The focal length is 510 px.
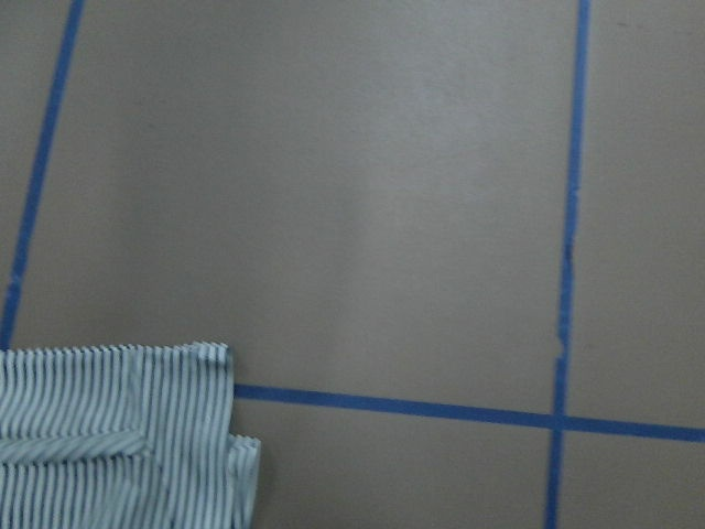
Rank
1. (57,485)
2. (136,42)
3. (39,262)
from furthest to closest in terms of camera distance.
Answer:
1. (136,42)
2. (39,262)
3. (57,485)

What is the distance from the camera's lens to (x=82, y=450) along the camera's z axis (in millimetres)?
335

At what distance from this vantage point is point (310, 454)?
1.142ft

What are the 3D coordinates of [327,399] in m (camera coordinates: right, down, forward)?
(-0.018, 0.095, 0.355)

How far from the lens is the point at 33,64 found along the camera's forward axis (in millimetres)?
381

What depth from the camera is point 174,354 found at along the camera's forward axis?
35.0cm

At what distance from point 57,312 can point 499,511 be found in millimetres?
335

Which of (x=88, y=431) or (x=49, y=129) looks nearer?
(x=88, y=431)

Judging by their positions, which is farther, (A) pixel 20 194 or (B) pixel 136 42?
(B) pixel 136 42

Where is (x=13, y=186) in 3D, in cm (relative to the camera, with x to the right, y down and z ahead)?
(-24.5, -5.5, 36.6)

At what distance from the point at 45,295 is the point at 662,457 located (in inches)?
17.78

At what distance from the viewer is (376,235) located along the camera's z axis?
377 mm

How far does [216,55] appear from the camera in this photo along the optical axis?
1.281 ft

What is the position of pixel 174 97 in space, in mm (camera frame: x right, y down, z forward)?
(-135, -124, 383)

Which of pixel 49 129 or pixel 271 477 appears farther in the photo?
pixel 49 129

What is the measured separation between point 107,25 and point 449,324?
0.344 meters

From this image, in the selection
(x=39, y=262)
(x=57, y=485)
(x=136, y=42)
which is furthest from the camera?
(x=136, y=42)

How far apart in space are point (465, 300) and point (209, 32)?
28.2 cm

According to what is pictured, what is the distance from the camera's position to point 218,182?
0.375 m

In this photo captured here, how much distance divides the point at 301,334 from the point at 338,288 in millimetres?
42

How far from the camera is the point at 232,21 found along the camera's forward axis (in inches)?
15.58

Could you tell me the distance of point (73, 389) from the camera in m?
0.343

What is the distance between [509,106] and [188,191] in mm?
254
